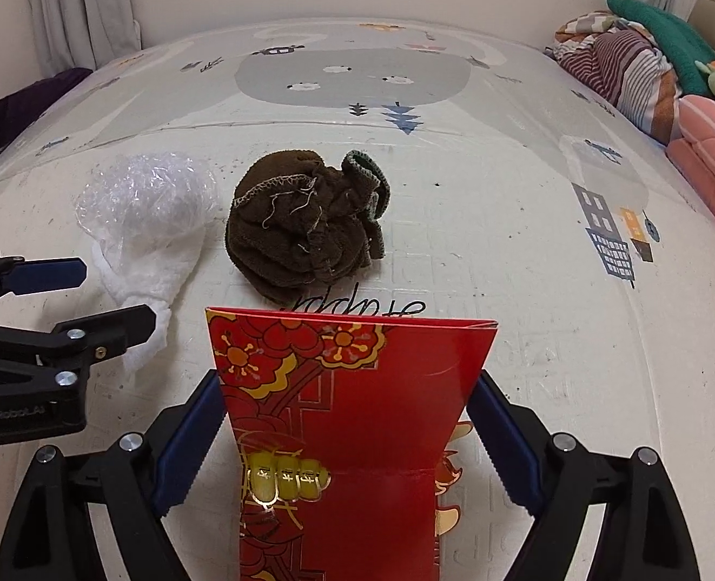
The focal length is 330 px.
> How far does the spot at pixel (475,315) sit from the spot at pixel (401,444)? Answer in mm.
90 mm
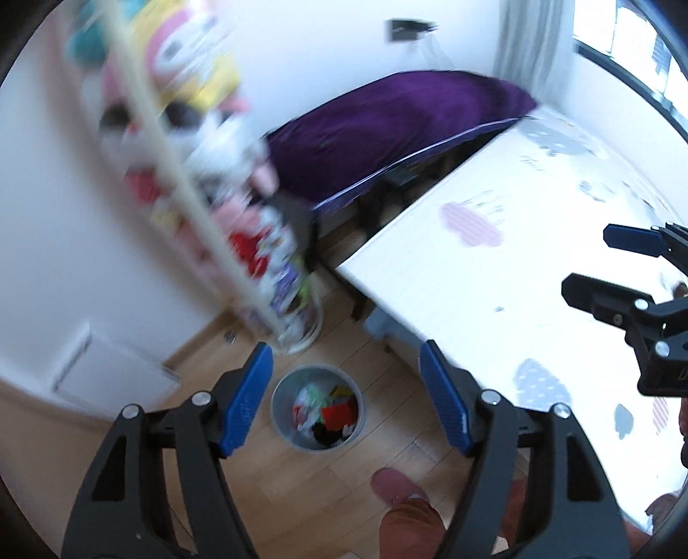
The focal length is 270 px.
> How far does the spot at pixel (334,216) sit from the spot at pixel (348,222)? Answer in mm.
112 mm
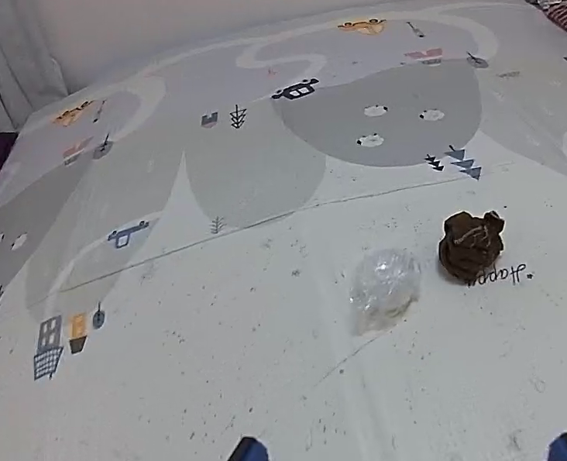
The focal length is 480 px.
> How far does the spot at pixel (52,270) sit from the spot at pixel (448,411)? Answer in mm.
644 mm
